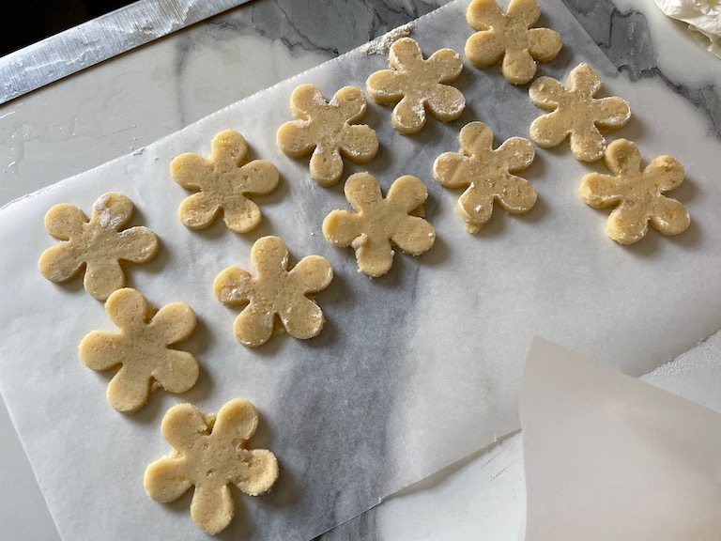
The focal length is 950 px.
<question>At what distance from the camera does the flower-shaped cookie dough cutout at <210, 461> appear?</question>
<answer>Relative to the camera, the flower-shaped cookie dough cutout at <210, 461> sits at a depth of 48.2 cm.</answer>
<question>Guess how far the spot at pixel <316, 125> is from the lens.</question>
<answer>The depth of the spot at pixel <316, 125> is 54.7 cm.</answer>
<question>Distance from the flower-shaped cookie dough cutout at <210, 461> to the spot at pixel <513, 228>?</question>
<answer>The vector from the spot at pixel <513, 228> to the flower-shaped cookie dough cutout at <210, 461> has a length of 20.9 cm.</answer>
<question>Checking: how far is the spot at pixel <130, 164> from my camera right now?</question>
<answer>The camera is separated from the spot at pixel <130, 164> by 54.1 cm.</answer>
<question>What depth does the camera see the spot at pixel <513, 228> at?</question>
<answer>The depth at the spot at pixel <513, 228> is 53.6 cm.</answer>
